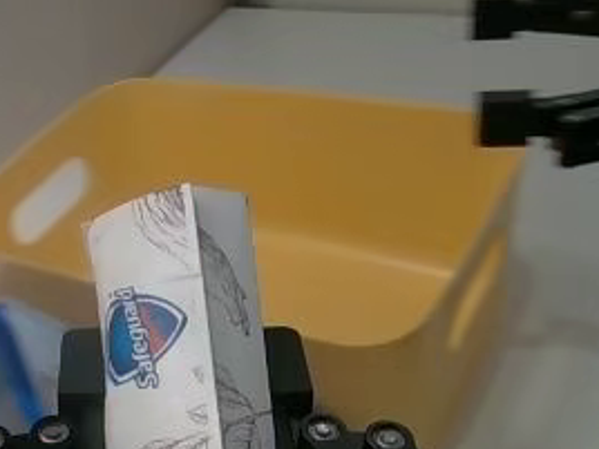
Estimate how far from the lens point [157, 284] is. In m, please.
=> 0.157 meters
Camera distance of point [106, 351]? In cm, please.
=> 15.7 centimeters
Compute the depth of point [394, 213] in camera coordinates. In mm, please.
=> 590 millimeters
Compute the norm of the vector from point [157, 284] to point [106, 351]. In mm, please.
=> 16 millimeters
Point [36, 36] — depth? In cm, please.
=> 76.0 centimeters
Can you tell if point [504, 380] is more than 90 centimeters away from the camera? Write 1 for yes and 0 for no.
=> 0
